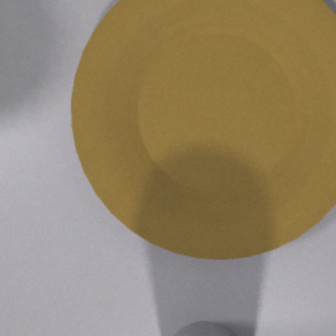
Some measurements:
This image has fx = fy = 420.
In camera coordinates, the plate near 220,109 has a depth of 21.0 centimeters.
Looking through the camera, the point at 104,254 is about 23.5 centimeters away.
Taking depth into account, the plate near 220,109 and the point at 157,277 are 9.6 centimeters apart.
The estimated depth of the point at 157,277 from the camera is 23.1 centimeters.
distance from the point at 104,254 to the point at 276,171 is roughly 10.3 centimeters
